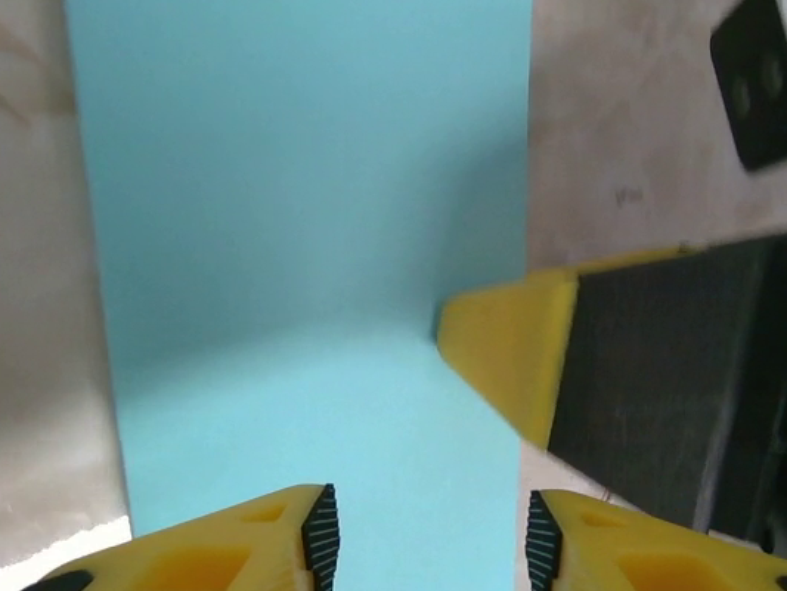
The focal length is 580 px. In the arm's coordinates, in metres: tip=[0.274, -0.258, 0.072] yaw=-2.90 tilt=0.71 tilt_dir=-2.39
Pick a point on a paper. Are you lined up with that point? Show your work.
Paper: at (306, 113)
Spot straight below the gripper: (297, 424)
Offset right in the picture ≈ 0.004 m
Offset up in the picture ≈ 0.071 m
Picture right, in the arm's axes = (cos(yaw), sin(yaw)) = (cos(-2.90), sin(-2.90)) = (-0.971, -0.239)
Picture up, in the arm's axes = (-sin(yaw), cos(yaw)) = (0.239, -0.971)
Move = offset right × picture right + offset up × picture up = 0.004 × (-0.971, -0.239) + 0.071 × (0.239, -0.971) = (0.013, -0.070) m
New position = tip + move = (0.274, -0.258) + (0.013, -0.070) = (0.287, -0.328) m
Length of the move = √(0.013² + (-0.070)²) = 0.071 m
Lined up (within 0.02 m)? 0.071 ≥ 0.02, so no
